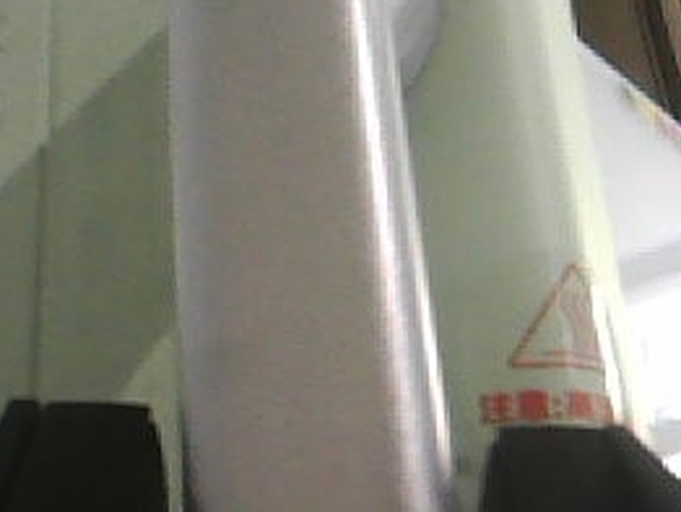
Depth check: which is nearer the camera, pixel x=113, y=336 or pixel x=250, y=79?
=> Closer: pixel x=250, y=79
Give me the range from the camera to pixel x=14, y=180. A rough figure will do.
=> Roughly 166 millimetres.
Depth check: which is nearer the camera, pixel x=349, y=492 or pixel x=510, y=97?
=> Going with pixel x=349, y=492.
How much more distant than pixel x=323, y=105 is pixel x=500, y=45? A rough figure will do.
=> Pixel x=500, y=45 is farther by 36 millimetres.
